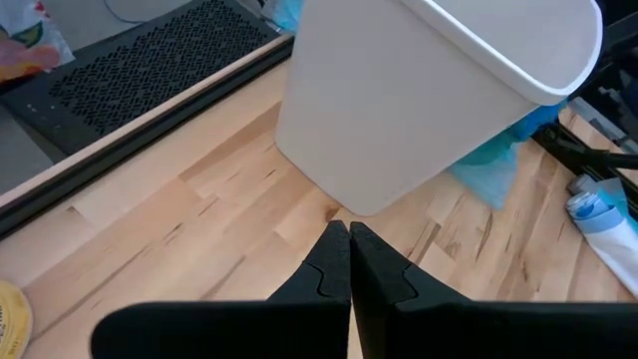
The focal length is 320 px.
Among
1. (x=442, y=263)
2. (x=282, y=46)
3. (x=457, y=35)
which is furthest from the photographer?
(x=282, y=46)

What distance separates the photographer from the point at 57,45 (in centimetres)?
100.4

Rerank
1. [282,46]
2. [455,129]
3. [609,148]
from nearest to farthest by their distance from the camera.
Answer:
1. [455,129]
2. [282,46]
3. [609,148]

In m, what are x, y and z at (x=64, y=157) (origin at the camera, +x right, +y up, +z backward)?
(-0.497, 0.050, -0.619)

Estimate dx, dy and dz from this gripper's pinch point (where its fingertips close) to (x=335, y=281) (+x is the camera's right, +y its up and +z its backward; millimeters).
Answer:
(-7, -1, 44)

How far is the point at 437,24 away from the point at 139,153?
0.360 meters

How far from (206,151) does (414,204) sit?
0.307m

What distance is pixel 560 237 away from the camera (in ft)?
1.806

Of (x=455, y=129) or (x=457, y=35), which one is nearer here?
(x=457, y=35)

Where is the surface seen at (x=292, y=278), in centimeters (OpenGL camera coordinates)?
(-0.6, -2.0, -6.7)

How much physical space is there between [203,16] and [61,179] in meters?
0.673

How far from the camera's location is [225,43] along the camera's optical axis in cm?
83.3

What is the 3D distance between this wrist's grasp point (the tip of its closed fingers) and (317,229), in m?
0.316

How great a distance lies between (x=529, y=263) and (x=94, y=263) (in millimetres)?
592

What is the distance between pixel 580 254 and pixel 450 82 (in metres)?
0.514

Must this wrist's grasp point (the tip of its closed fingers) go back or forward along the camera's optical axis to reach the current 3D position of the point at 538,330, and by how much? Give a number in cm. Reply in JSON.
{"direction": "back", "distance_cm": 7.4}

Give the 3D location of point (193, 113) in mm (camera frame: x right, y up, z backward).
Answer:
(-171, 94, -433)

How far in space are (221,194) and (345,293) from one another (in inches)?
14.44

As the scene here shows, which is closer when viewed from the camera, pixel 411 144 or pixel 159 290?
pixel 411 144

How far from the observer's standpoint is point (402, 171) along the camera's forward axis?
1.075 ft

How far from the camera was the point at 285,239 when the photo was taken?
1.325 ft

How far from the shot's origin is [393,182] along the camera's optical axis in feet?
1.150

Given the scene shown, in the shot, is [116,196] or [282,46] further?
[282,46]

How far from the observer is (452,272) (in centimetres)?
45.6

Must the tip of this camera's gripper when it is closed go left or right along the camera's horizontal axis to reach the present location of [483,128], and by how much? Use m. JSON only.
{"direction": "right", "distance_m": 0.110}

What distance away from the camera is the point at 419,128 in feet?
0.904

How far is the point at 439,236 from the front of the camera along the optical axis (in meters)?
0.475
